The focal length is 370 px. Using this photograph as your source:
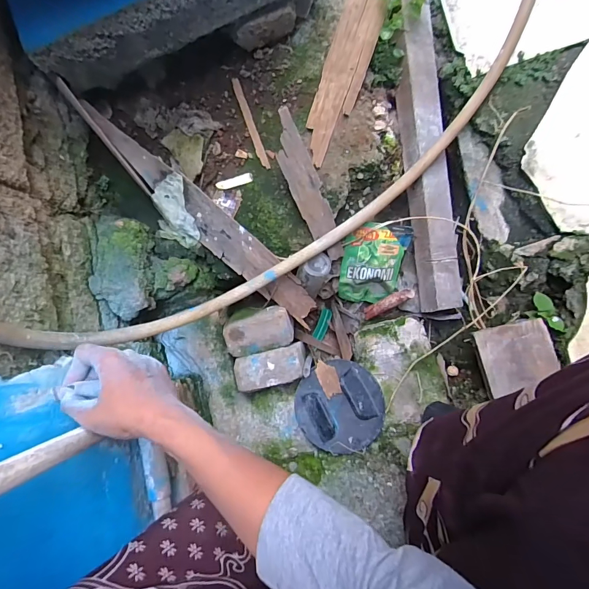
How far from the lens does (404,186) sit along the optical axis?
0.57 m

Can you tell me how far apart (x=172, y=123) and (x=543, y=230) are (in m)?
0.59

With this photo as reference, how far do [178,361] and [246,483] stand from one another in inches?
13.91

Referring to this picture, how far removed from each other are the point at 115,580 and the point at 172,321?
295mm

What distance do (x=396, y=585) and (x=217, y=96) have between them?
2.150 ft

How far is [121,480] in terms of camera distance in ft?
1.51

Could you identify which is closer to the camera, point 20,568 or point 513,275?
point 20,568

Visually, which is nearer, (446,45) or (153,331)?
(153,331)

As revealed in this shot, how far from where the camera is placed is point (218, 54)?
1.986 ft

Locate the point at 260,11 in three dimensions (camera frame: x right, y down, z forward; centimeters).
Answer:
(-4.8, -39.6, 52.3)

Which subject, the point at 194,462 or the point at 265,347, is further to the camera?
the point at 265,347

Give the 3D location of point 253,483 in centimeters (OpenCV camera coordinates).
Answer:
(-3.6, 16.3, 32.2)

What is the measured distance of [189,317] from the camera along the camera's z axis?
1.761 ft

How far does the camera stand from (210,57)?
1.990 feet

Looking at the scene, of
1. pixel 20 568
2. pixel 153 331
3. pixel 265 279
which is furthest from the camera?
pixel 265 279

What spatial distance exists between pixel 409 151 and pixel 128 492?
62.7cm

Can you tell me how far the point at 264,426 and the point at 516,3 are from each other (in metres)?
0.76

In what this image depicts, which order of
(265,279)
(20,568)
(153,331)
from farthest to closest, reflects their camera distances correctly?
(265,279)
(153,331)
(20,568)

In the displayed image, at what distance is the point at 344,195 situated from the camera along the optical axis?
567 millimetres

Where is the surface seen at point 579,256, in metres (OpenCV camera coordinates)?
(0.388, -0.052, 0.509)

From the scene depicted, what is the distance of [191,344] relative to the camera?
25.00 inches

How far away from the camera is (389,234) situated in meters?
0.59

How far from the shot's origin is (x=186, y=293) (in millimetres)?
605
